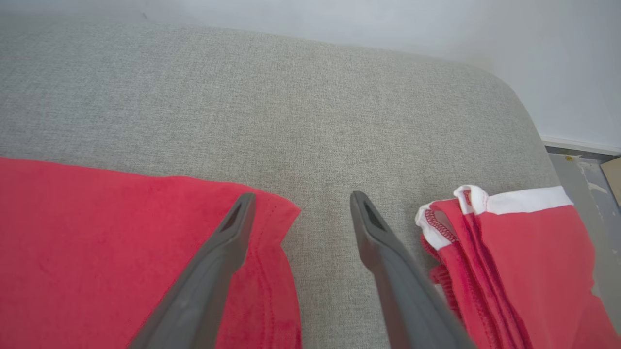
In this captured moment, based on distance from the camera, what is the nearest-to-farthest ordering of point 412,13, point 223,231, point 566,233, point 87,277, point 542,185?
point 223,231, point 87,277, point 566,233, point 542,185, point 412,13

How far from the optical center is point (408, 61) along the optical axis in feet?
0.853

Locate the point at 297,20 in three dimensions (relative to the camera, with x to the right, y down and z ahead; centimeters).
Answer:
(-1.9, -25.9, 35.6)

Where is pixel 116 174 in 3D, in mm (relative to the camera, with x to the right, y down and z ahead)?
(-122, -11, 147)

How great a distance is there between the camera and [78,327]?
0.117m

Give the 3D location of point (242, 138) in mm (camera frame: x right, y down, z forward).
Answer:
(-50, -39, 175)

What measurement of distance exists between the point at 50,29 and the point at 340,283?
32.4 cm

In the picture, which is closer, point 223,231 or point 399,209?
point 223,231

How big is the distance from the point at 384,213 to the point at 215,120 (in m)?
0.142

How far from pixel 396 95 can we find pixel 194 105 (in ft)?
0.587

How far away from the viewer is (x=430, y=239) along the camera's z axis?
0.143 m

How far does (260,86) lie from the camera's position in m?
0.200

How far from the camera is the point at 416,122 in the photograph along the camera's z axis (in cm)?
21.7

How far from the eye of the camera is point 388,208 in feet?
0.574

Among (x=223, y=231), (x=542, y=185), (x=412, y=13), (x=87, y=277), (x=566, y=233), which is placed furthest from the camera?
(x=412, y=13)

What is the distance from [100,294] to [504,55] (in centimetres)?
61.7

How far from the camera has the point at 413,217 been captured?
0.177 meters

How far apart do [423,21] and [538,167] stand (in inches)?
10.73

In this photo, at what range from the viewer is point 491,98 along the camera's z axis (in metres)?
0.265

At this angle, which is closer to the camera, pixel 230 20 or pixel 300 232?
pixel 300 232

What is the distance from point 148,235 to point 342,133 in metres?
0.152

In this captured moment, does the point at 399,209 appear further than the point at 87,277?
Yes

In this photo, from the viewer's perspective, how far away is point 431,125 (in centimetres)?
22.0
